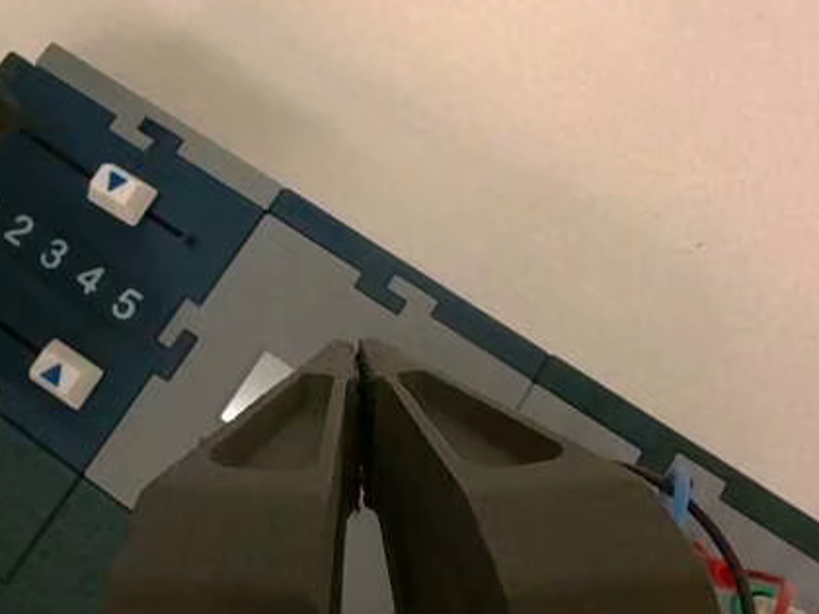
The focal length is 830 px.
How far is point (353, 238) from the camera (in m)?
0.27
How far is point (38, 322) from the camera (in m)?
0.26
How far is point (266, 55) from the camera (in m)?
0.38
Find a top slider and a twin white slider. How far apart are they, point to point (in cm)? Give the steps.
Top slider: pixel (119, 190), depth ≈ 26.1 cm
Twin white slider: pixel (67, 375), depth ≈ 24.3 cm
Gap in the image plane ≈ 5.7 cm
Depth gap = 26.1 − 24.3 = 1.8 cm
Straight-line distance = √(gap in the image plane² + depth gap²) = √(5.7² + 1.8²) = 6.0 cm
